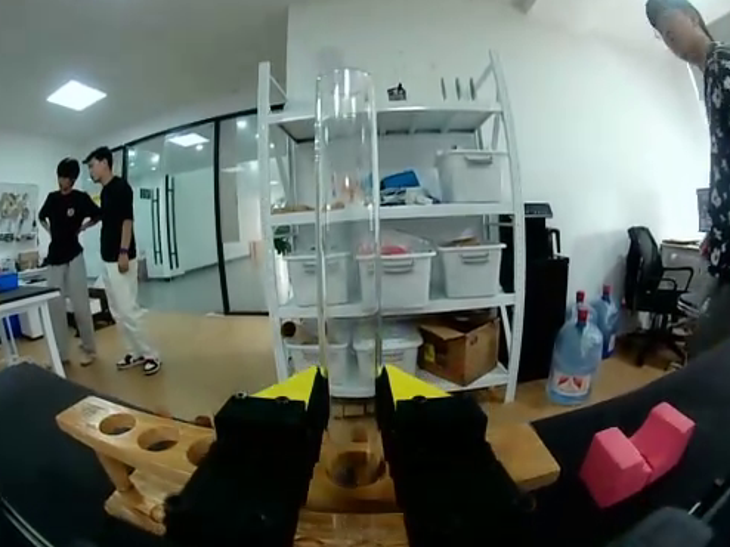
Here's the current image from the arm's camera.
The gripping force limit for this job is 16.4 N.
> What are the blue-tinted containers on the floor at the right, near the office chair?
Large water bottles
> Where along the depth axis is the spot at pixel [550, 139], counting from the camera? No need to be exact.
1593 mm
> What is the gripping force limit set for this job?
16.4 N
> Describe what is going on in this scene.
A gripper with black and yellow fingers holds a clear tube upright over a wooden holder with round holes on a dark table. Behind it are white shelves with storage bins, and the room has a glass partition. Two people stand on the left and another person is at the right edge.
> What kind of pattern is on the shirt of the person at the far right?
A light print on dark fabric
